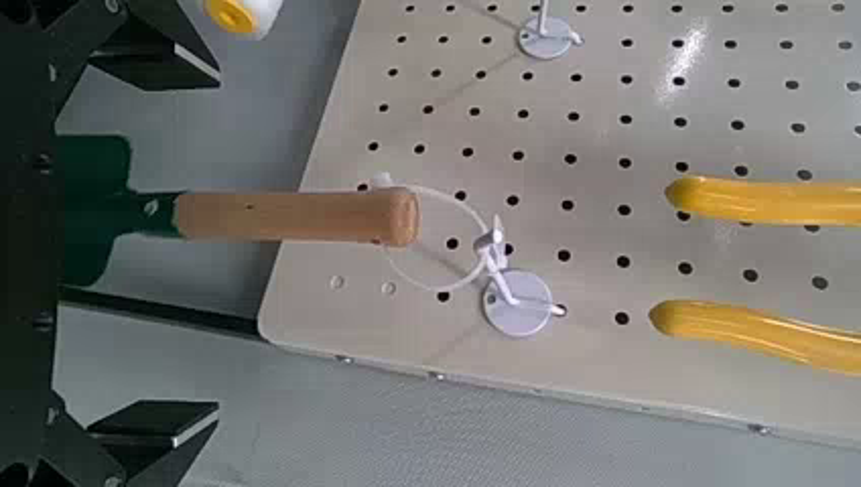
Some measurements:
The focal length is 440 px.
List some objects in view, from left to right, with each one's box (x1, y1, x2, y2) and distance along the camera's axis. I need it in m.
beige metal pegboard: [260, 0, 861, 446], 0.246 m
white yellow plastic object: [650, 300, 861, 375], 0.121 m
yellow handled tool: [650, 177, 861, 375], 0.123 m
white yellow plastic object: [666, 177, 861, 225], 0.123 m

